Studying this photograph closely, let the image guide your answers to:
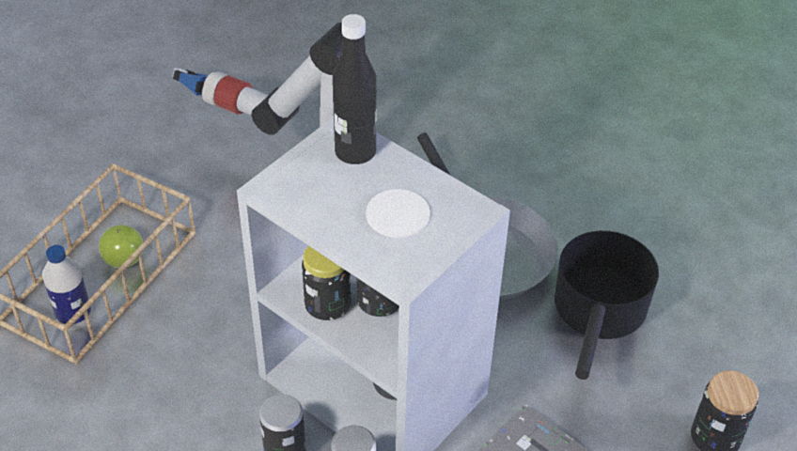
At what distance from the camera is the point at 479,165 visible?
232.1 centimetres

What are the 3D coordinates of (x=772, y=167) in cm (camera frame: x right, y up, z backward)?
(73.6, 11.4, -233.0)

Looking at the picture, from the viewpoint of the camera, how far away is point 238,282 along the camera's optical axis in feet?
6.924

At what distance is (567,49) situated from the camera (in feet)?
8.433

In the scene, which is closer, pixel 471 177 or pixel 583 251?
pixel 583 251

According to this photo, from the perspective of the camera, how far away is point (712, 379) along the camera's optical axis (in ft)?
5.972

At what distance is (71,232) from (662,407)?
1.102 meters

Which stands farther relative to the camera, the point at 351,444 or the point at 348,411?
the point at 348,411

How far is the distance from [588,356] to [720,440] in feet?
0.785

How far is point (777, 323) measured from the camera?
206.6cm

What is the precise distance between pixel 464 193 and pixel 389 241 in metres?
0.139

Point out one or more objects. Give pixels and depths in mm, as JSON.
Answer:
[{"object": "jar", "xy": [725, 412], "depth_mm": 1794}, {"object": "can", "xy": [282, 424], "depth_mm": 1767}]

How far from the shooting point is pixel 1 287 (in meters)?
2.095

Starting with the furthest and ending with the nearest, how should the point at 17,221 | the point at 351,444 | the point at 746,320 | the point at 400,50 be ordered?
the point at 400,50
the point at 17,221
the point at 746,320
the point at 351,444

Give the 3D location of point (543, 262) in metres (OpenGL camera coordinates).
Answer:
(0.262, -0.067, -2.136)

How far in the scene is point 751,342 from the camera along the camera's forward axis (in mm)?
2037

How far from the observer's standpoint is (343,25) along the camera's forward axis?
1.533m

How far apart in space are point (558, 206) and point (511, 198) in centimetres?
9.0
